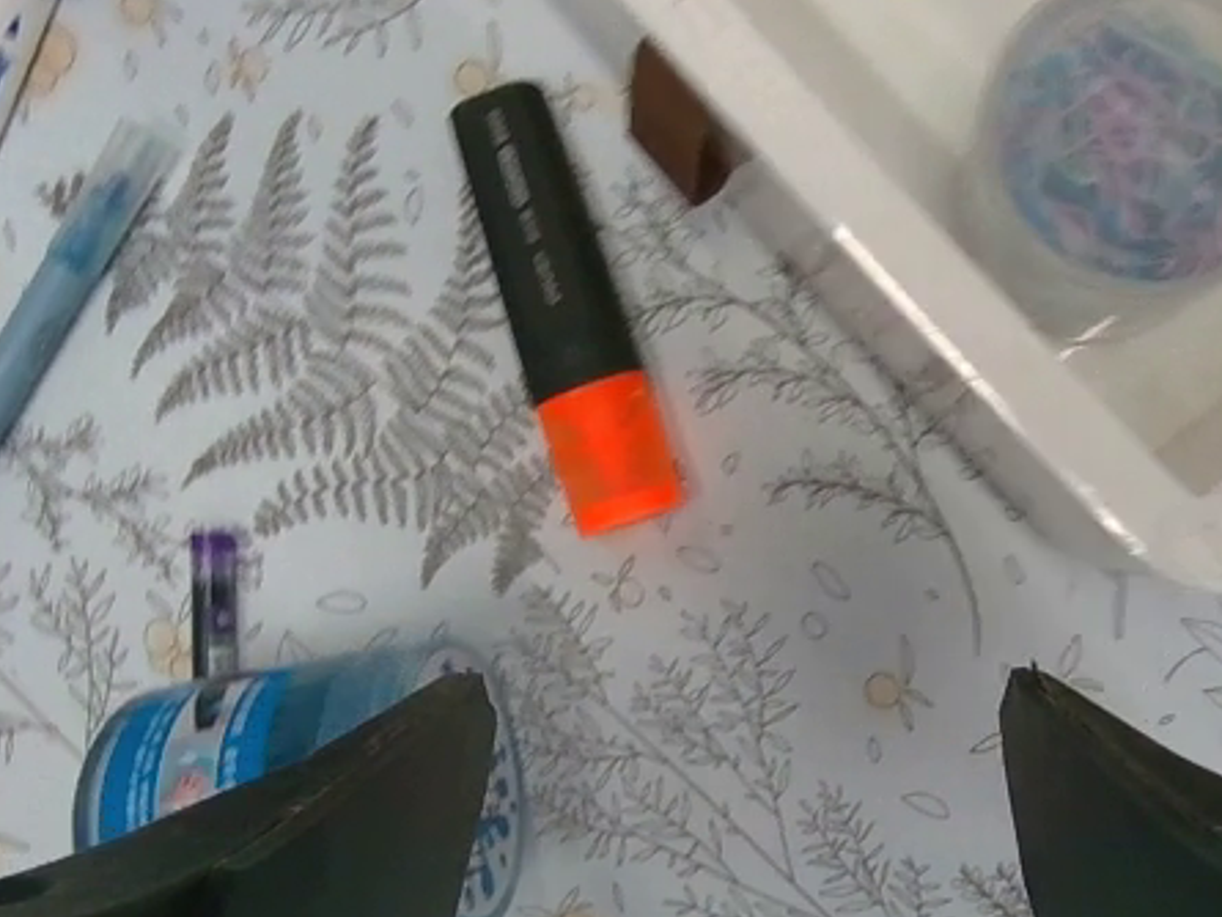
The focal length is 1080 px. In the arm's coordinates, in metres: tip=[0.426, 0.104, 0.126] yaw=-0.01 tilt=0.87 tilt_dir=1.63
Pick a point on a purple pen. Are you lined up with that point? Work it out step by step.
Purple pen: at (212, 547)
Going straight down, the gripper lands at: (787, 634)
Gap right in the image ≈ -0.141 m
Gap up in the image ≈ 0.021 m
Image right, in the arm's axes = (cos(yaw), sin(yaw)) = (cos(-0.01), sin(-0.01)) = (1.000, -0.010)
Image up, in the arm's axes = (-sin(yaw), cos(yaw)) = (0.010, 1.000)
Move = gap right × image right + gap up × image up = -0.141 × (1.000, -0.010) + 0.021 × (0.010, 1.000) = (-0.141, 0.022) m
New position = tip + move = (0.426, 0.104) + (-0.141, 0.022) = (0.285, 0.126) m
Distance to move = √((-0.141)² + 0.022²) = 0.143 m
Lined up (within 0.02 m)? 0.143 ≥ 0.02, so no
